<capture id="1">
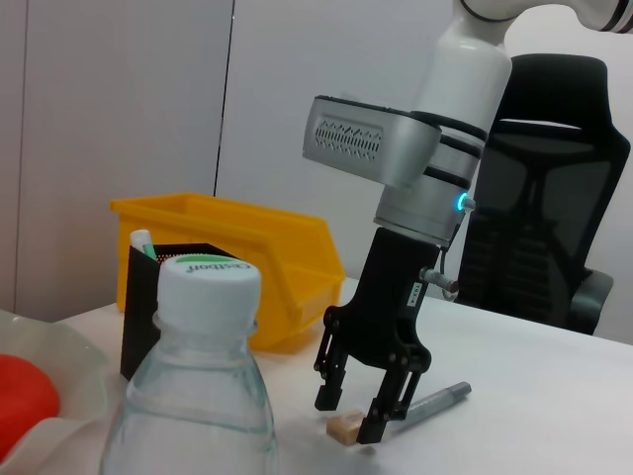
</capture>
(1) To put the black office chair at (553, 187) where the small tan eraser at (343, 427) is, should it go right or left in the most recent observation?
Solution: left
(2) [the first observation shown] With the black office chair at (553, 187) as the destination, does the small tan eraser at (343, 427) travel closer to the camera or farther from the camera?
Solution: farther
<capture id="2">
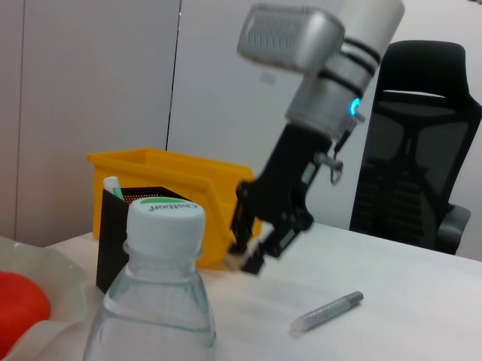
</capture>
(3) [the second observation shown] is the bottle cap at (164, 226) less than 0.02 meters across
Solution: no
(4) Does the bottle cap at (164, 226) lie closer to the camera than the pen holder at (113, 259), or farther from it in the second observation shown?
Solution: closer
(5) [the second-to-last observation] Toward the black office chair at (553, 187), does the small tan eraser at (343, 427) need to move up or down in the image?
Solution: up
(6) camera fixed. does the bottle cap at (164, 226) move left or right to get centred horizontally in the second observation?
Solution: right
